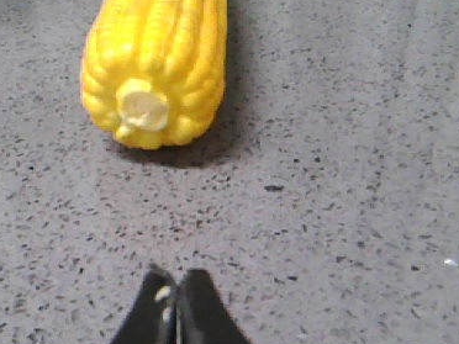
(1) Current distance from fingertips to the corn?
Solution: 10.7 cm in a straight line.
